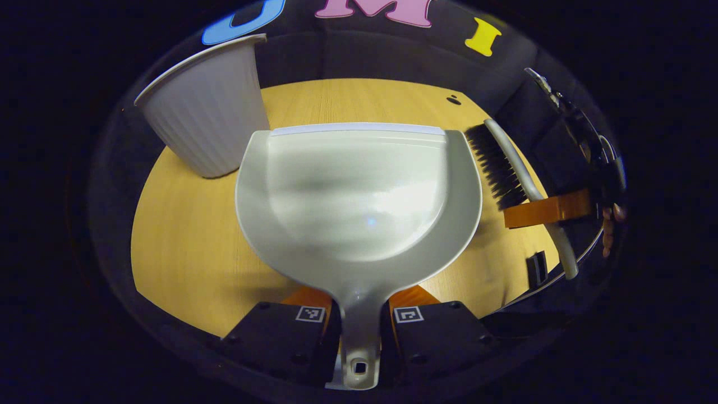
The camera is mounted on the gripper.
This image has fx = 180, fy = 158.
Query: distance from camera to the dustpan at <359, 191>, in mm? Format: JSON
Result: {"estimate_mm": 154}
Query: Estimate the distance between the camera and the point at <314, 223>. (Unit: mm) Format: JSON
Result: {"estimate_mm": 149}
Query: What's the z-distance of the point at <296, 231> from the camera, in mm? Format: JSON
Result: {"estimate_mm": 145}
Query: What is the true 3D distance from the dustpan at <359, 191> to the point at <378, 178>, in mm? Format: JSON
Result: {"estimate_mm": 21}
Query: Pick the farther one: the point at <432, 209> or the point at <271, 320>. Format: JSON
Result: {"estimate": "point at <432, 209>"}
